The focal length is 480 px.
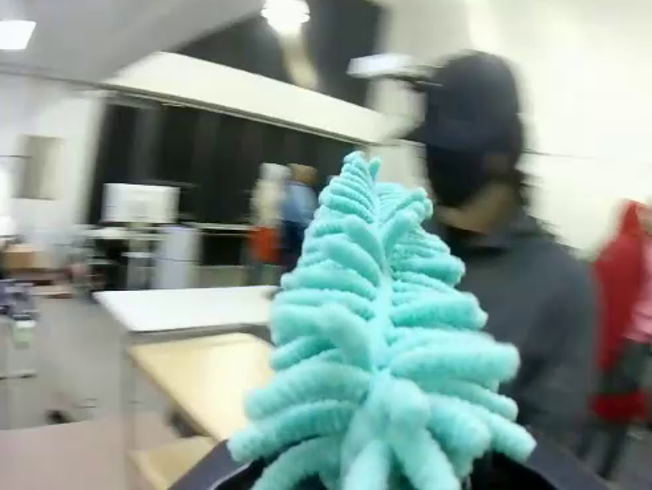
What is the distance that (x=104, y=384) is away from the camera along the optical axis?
2942mm

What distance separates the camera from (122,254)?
17.533 feet

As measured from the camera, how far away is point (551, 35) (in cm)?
522.2

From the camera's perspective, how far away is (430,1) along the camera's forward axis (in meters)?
6.505

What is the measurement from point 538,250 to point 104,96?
628.1 cm

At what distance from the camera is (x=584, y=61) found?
4941mm

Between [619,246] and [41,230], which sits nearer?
[619,246]

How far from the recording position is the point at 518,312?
25.47 inches

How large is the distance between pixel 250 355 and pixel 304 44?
672.8 cm

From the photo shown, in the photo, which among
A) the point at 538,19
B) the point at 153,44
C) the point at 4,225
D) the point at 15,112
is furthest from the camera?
the point at 538,19

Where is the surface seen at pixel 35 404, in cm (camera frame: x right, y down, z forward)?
(-180.3, 95.7, 245.5)

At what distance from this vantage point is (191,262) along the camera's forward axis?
5717mm

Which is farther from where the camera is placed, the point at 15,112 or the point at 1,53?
the point at 15,112

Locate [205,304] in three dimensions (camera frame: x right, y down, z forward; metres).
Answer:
(-0.559, 0.273, 2.155)

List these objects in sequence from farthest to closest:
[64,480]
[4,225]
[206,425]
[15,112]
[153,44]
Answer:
[15,112] → [153,44] → [64,480] → [4,225] → [206,425]

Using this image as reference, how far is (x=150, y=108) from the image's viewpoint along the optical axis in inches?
242.39

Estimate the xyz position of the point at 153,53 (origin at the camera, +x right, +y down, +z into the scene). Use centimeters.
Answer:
(-154.9, -168.7, 384.0)

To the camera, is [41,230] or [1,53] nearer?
[1,53]

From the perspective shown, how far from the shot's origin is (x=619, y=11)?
14.827 feet

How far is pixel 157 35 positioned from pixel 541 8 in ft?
15.576

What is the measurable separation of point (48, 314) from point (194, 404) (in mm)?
4458

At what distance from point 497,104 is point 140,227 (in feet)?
17.682

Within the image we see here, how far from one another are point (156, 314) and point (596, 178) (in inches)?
200.13
